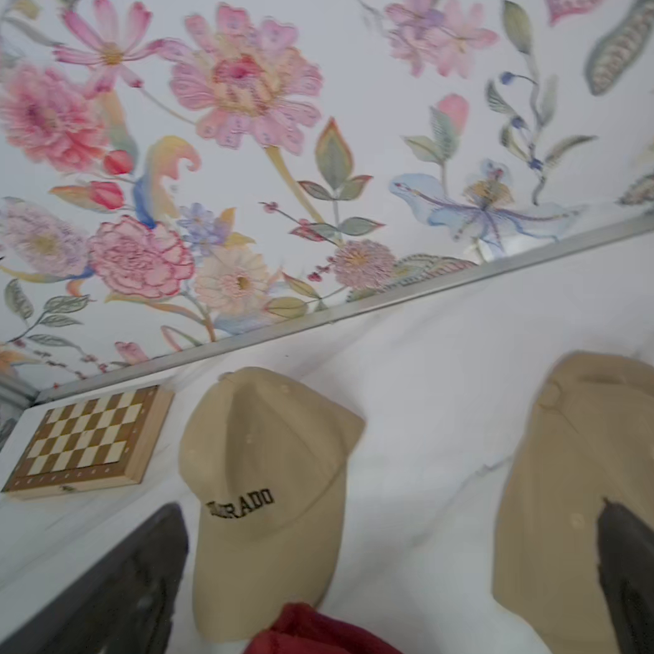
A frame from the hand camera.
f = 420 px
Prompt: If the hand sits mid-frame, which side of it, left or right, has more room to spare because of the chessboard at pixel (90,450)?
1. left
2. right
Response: 2

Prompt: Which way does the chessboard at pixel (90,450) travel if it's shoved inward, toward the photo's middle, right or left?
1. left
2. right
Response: 2

